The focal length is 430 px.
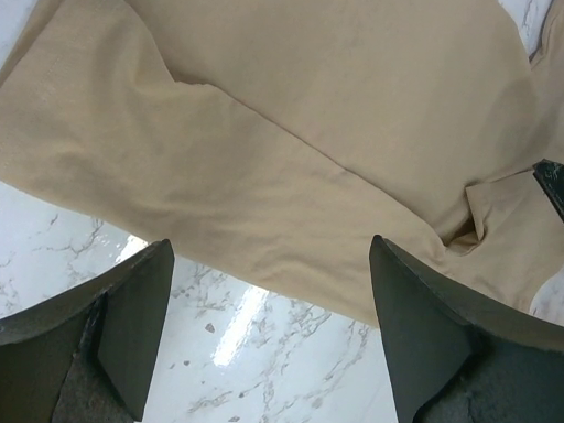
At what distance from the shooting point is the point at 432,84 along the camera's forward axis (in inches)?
15.29

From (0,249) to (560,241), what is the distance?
64.3 cm

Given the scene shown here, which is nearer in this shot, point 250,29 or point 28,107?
point 28,107

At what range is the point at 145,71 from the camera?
26.5 cm

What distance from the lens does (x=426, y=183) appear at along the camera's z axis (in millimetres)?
424

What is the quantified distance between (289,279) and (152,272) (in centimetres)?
25.2

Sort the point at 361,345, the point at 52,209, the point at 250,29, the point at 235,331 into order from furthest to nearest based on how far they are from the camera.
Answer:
the point at 361,345 > the point at 235,331 > the point at 250,29 > the point at 52,209

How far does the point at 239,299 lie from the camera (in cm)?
35.5

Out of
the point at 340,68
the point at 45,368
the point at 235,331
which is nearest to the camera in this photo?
the point at 45,368

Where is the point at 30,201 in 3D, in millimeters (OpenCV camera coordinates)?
(-152, -6, 256)

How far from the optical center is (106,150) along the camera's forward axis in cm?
26.8

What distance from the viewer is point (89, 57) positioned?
9.72 inches

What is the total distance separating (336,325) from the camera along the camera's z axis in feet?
1.385

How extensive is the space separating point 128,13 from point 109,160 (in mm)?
90

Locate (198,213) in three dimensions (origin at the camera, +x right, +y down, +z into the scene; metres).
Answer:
(-0.060, 0.001, 0.313)

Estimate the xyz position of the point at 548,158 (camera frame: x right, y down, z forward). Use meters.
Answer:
(0.319, -0.064, 0.517)

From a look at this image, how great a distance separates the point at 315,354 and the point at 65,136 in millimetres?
295

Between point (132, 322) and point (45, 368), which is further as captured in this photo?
point (132, 322)

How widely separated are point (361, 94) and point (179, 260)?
0.197 meters

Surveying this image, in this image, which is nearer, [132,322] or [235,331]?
[132,322]

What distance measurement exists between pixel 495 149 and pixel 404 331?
0.414 m

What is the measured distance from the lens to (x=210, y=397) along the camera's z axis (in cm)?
37.2

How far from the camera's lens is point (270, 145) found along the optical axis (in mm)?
324
